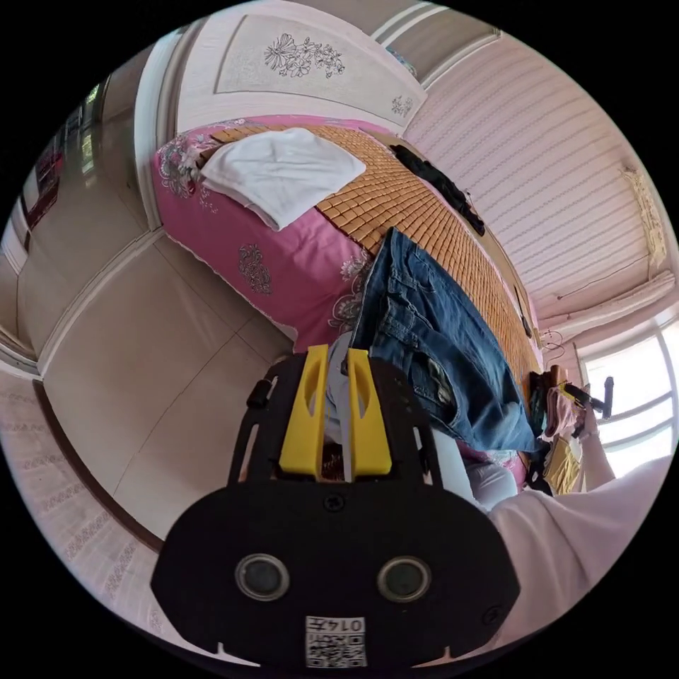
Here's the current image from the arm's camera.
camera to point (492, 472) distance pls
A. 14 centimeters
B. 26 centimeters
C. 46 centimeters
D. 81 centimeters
C. 46 centimeters
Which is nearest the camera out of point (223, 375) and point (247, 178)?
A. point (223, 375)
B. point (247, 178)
B. point (247, 178)
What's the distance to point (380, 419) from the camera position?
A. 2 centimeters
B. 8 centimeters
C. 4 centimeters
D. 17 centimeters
B. 8 centimeters
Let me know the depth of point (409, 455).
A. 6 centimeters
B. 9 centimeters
A. 6 centimeters
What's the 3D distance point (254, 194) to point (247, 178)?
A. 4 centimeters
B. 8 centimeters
A. 4 centimeters
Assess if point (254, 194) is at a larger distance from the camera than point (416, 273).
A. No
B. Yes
A. No
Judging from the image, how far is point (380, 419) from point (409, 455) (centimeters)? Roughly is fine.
2 centimeters
